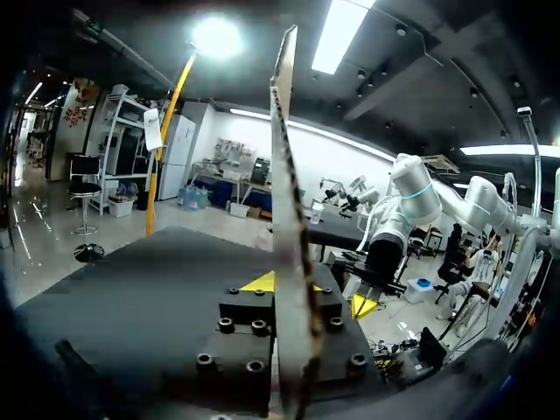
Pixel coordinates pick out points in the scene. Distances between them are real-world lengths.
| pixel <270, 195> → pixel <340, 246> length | 3.32 metres |
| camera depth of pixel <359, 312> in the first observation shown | 0.24 metres |
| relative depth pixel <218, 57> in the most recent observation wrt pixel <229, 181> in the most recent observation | -1.67 metres |
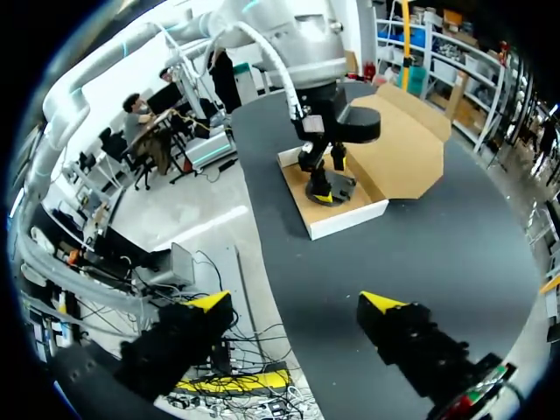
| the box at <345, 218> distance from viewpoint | 0.28 metres |
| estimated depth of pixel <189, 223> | 1.40 metres |
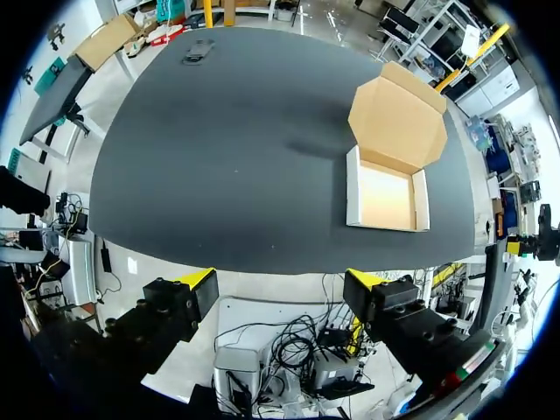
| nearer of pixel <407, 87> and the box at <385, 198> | pixel <407, 87> |
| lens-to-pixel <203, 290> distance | 0.09 metres |
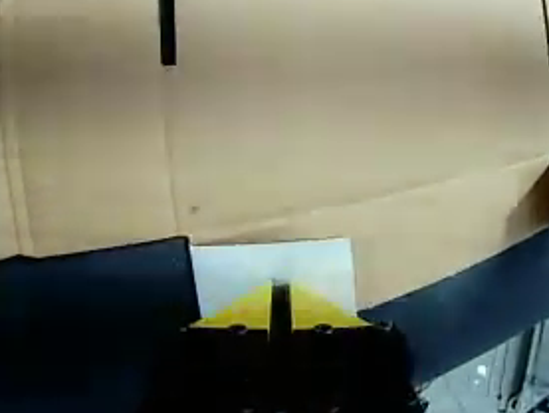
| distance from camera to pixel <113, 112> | 0.10 metres |
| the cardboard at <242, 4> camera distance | 0.11 metres |
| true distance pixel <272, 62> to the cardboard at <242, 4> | 0.02 metres |
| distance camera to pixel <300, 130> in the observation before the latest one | 0.33 metres |
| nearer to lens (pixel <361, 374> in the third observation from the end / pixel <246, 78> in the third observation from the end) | pixel <361, 374> in the third observation from the end |
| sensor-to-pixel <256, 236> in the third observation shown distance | 0.28 metres |
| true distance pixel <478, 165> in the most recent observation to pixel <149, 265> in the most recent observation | 0.13 metres |
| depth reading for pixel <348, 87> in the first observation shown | 3.10 metres |
